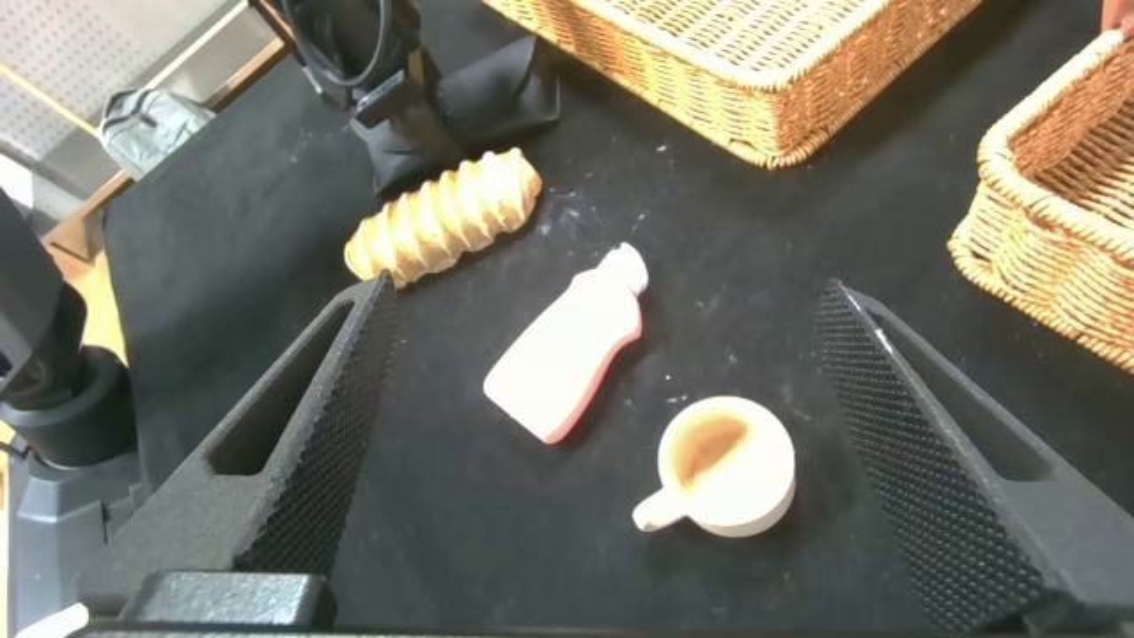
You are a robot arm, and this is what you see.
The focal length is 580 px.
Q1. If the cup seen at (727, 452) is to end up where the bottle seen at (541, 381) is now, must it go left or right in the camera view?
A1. left

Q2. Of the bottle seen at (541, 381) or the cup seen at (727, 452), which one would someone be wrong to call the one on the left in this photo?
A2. the cup

